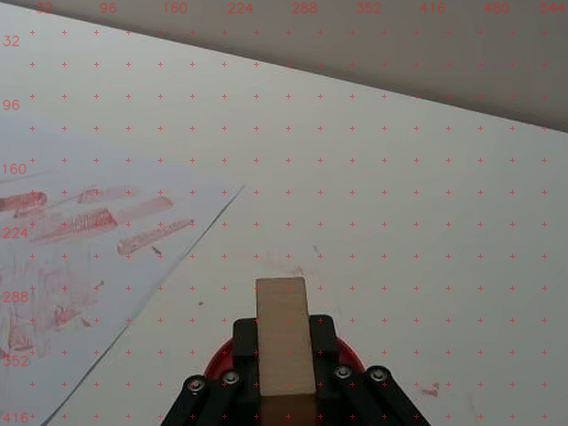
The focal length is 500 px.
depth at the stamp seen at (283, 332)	155 millimetres
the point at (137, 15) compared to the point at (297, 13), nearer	the point at (297, 13)
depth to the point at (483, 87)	353 millimetres
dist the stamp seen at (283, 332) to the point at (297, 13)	292 millimetres
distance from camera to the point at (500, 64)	340 millimetres
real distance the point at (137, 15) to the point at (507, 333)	391 millimetres
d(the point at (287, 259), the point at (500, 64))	215 millimetres
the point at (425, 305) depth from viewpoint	228 millimetres
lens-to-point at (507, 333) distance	218 millimetres
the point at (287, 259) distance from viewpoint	246 millimetres
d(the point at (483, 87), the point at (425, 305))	199 millimetres
